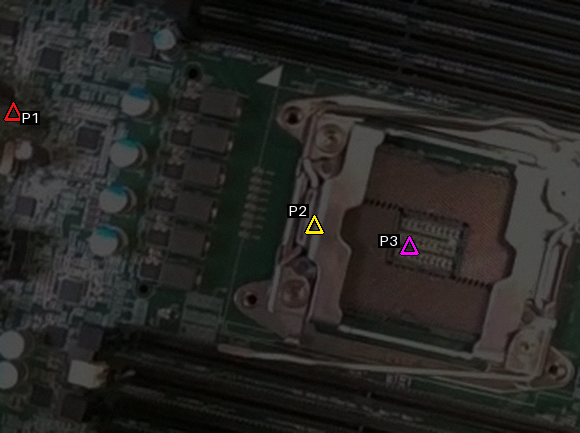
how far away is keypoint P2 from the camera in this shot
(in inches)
7.9 inches from the camera.

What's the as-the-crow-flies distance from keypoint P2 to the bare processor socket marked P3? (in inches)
Straight line: 1.2 inches.

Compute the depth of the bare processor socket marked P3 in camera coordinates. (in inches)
Roughly 8.0 inches from the viewpoint.

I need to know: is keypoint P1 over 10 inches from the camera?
No.

